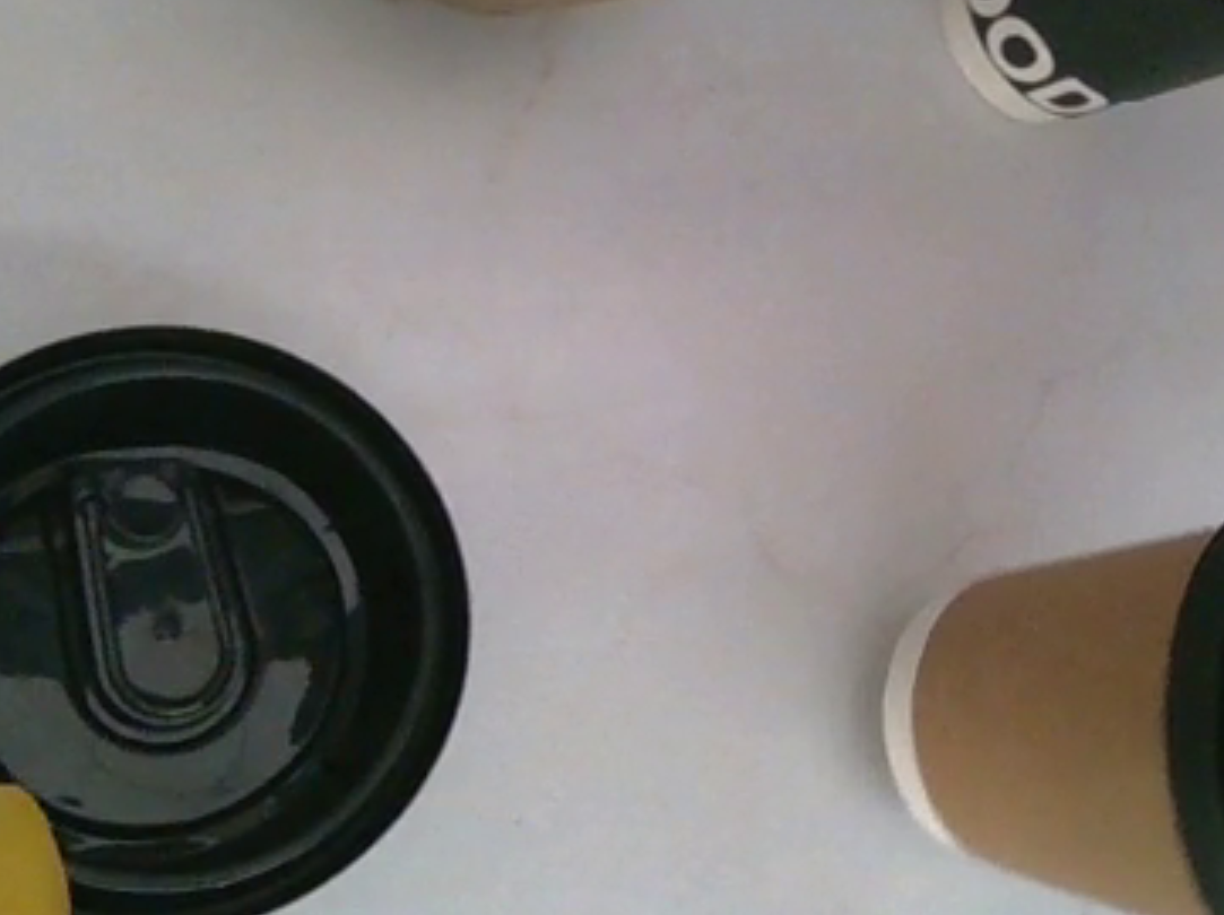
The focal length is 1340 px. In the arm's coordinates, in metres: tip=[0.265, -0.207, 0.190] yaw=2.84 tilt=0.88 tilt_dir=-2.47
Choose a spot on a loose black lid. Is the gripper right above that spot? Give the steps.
Loose black lid: pixel (150, 625)
Spot straight below the gripper: (218, 768)
Gap right in the picture ≈ -0.011 m
Gap up in the picture ≈ 0.023 m
Picture right, in the arm's axes = (cos(yaw), sin(yaw)) = (cos(2.84), sin(2.84)) = (-0.955, 0.297)
Picture up, in the arm's axes = (-sin(yaw), cos(yaw)) = (-0.297, -0.955)
Move = gap right × picture right + gap up × picture up = -0.011 × (-0.955, 0.297) + 0.023 × (-0.297, -0.955) = (0.004, -0.025) m
Target = tip + move = (0.265, -0.207) + (0.004, -0.025) = (0.269, -0.232) m
Distance to move = √(0.004² + (-0.025)²) = 0.025 m
Lined up (within 0.02 m)? 0.025 ≥ 0.02, so no
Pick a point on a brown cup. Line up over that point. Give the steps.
Brown cup: pixel (1056, 733)
Spot straight below the gripper: (218, 768)
Gap right in the picture ≈ 0.143 m
Gap up in the picture ≈ 0.003 m
Picture right, in the arm's axes = (cos(yaw), sin(yaw)) = (cos(2.84), sin(2.84)) = (-0.955, 0.297)
Picture up, in the arm's axes = (-sin(yaw), cos(yaw)) = (-0.297, -0.955)
Move = gap right × picture right + gap up × picture up = 0.143 × (-0.955, 0.297) + 0.003 × (-0.297, -0.955) = (-0.137, 0.040) m
Target = tip + move = (0.265, -0.207) + (-0.137, 0.040) = (0.128, -0.167) m
Distance to move = √((-0.137)² + 0.040²) = 0.143 m
Lined up before the move (within 0.02 m)? 0.143 ≥ 0.02, so no
